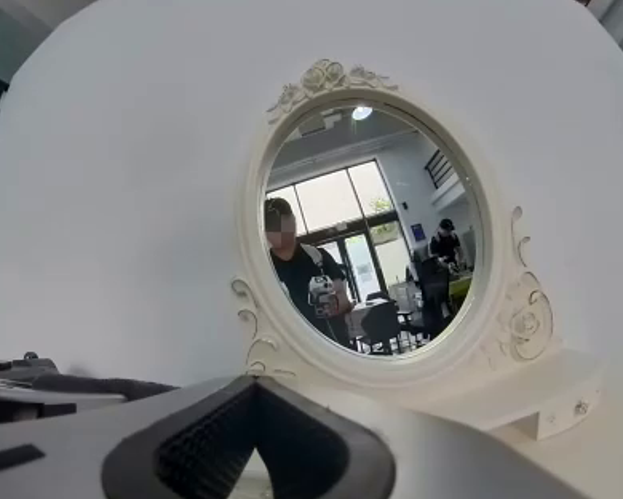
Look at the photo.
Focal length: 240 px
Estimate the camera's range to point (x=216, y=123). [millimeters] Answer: 533 mm.
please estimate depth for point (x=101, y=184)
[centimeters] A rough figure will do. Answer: 56 cm.
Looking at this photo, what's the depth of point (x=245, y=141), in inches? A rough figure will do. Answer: 20 in.
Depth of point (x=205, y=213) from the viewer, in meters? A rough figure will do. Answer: 0.52 m.
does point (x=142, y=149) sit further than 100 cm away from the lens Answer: No.
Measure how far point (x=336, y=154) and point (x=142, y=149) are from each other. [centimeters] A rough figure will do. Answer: 53 cm.
